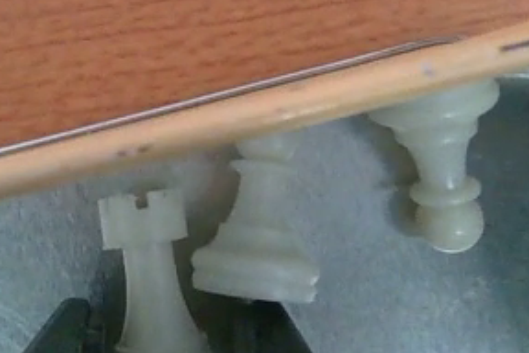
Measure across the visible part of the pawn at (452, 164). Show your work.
Actual size ≈ 2.0 cm
Opposite edges: (431, 93), (476, 241)
Size in the image = √((476 - 431)² + (241 - 93)²) = 155 px
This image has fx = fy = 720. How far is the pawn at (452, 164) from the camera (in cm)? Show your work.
Distance from the camera = focal length · actual size / size in the image = 720 · 2.0 / 155 = 9.3 cm
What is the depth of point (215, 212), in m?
0.10
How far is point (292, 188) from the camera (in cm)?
9.7
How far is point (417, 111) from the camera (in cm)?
8.8
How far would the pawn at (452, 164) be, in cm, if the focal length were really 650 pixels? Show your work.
Distance from the camera = focal length · actual size / size in the image = 650 · 2.0 / 155 = 8.4 cm
